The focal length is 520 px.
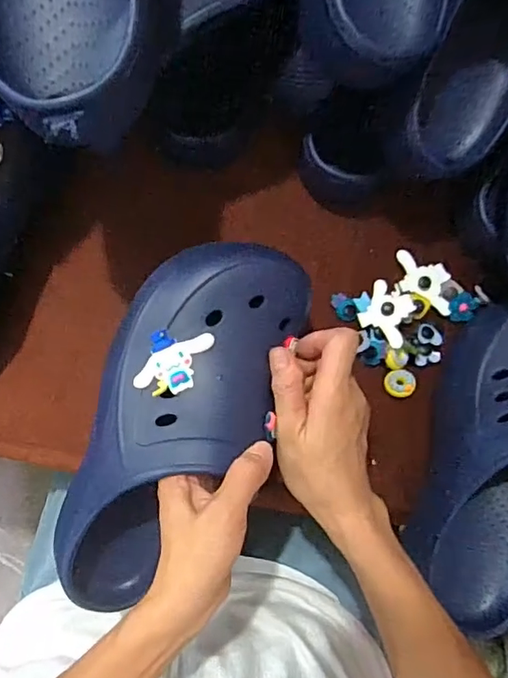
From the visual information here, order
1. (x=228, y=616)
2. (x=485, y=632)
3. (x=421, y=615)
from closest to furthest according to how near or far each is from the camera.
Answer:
(x=421, y=615), (x=485, y=632), (x=228, y=616)

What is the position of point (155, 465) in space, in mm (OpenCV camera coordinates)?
(-63, 82, 319)

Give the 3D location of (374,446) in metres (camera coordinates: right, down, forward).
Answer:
(0.099, 0.094, 0.447)

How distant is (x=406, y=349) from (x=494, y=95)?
19.1cm

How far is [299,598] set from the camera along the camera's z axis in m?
0.467

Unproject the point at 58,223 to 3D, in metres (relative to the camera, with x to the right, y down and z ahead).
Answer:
(-0.165, -0.094, 0.429)

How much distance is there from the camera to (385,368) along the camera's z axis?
456mm

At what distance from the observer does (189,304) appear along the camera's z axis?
34.7cm

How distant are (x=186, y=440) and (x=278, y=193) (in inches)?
9.63

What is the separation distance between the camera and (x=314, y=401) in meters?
0.346

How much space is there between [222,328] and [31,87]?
0.571 ft

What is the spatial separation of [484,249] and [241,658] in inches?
15.71

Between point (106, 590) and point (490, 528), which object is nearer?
point (106, 590)

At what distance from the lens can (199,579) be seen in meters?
0.283

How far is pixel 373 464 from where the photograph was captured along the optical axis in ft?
1.448

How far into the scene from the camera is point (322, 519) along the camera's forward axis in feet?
1.113

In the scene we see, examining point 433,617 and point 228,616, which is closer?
point 433,617

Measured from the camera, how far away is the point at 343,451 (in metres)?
0.343

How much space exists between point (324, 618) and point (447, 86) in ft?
1.457

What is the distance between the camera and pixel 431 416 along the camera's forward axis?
0.450 m

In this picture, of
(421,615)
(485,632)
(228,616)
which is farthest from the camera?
(228,616)

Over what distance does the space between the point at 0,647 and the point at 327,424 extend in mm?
383

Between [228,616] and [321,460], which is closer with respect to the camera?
[321,460]
